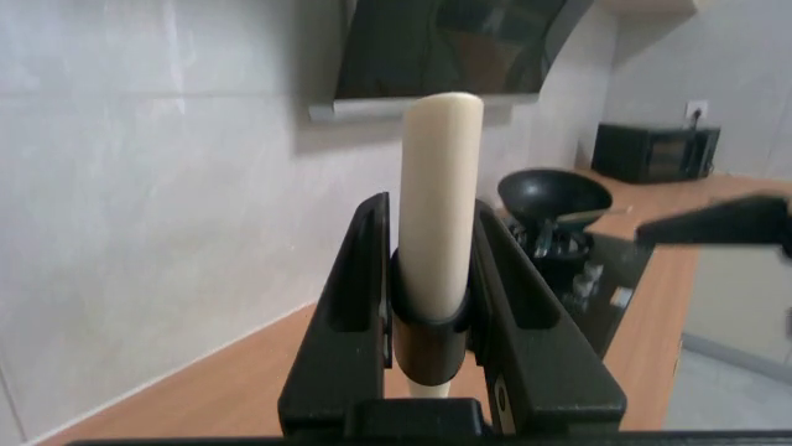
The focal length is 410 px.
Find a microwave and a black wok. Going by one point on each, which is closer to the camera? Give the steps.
Microwave: at (654, 151), depth ≈ 145.6 cm
Black wok: at (553, 197), depth ≈ 101.8 cm
Compare the depths: 101.8 < 145.6
Closer: black wok
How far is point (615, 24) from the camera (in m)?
1.645
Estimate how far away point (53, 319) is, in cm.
47.1
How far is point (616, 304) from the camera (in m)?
0.719
